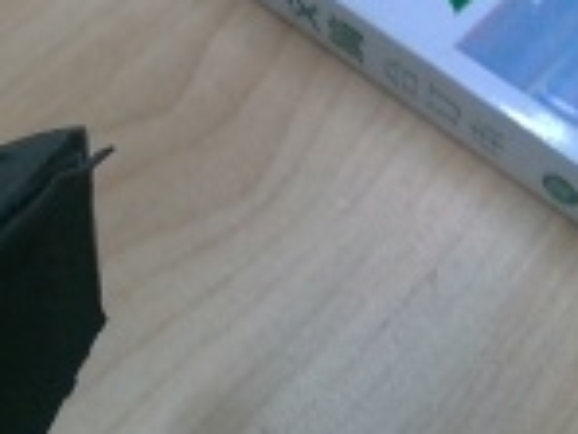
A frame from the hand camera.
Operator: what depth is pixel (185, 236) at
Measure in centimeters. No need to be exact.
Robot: Maybe 15 cm.
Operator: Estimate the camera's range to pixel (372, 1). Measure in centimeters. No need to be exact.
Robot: It's 15 cm away.
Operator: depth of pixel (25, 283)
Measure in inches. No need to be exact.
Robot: 3 in, roughly.
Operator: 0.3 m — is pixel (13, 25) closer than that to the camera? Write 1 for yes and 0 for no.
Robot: 1
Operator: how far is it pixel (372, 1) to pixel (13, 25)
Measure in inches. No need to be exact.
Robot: Best guess: 3 in.
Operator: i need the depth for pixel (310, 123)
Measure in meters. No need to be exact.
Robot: 0.16 m.
